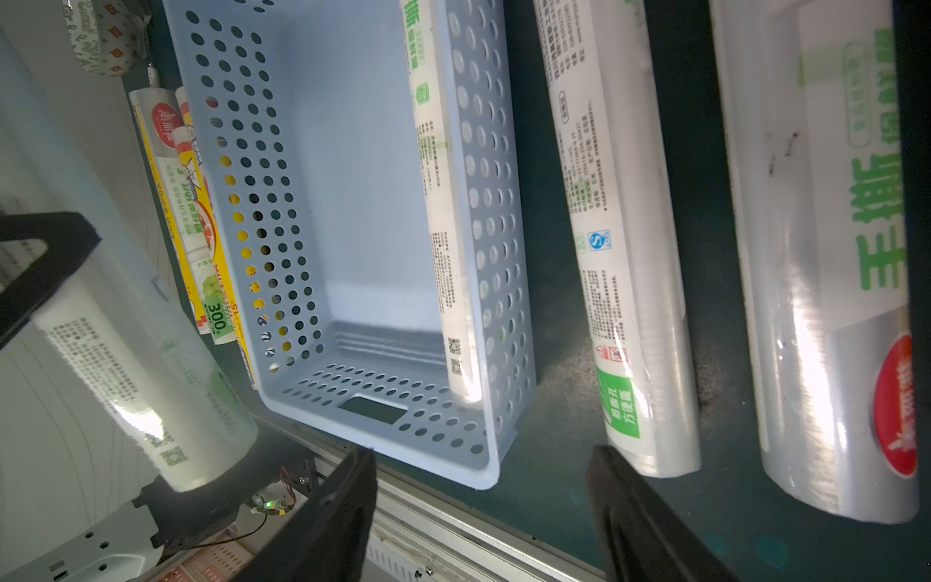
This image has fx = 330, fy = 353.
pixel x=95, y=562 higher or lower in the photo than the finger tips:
lower
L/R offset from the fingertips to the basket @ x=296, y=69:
17.5cm to the left
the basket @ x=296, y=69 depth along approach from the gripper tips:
29.5cm
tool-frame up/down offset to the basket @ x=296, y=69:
11.9cm up
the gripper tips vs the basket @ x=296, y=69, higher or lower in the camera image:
lower
